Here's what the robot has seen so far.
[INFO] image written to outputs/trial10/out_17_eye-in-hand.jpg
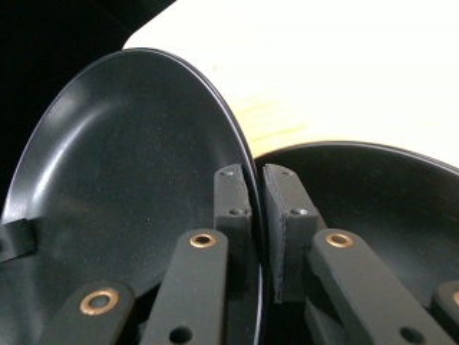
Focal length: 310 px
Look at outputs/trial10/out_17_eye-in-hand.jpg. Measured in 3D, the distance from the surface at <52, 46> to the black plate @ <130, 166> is 57.5 cm.
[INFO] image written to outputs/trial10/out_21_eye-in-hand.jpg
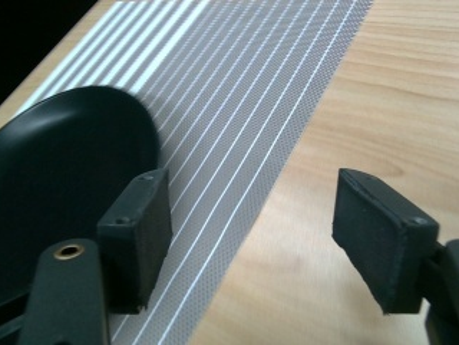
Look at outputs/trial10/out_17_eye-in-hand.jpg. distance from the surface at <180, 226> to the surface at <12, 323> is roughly 14.6 cm
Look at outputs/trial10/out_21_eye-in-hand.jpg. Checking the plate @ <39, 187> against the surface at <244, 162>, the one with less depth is the surface at <244, 162>.
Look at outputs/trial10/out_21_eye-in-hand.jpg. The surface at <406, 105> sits 16.9 cm from the camera.
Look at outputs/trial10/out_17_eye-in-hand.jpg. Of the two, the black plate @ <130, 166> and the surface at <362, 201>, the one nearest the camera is the surface at <362, 201>.
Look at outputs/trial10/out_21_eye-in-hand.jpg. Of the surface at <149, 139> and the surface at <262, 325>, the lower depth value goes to the surface at <262, 325>.
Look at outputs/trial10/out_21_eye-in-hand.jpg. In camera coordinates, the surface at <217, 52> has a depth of 25.4 cm.
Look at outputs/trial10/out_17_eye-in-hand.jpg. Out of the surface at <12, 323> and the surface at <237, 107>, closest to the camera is the surface at <12, 323>.
